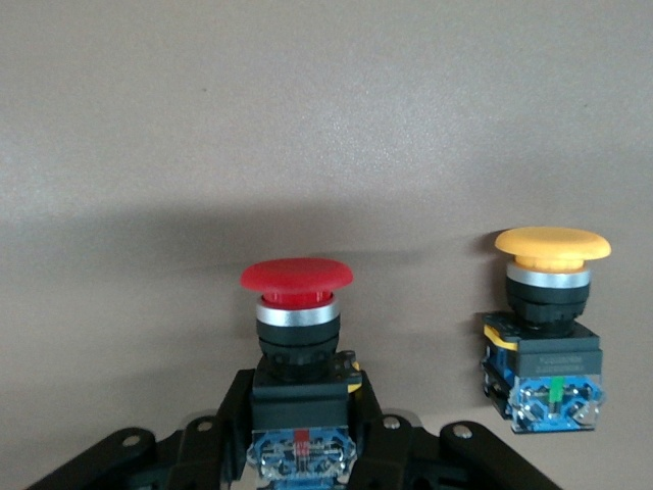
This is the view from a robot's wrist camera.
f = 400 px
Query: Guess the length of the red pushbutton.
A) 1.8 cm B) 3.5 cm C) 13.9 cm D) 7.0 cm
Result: B
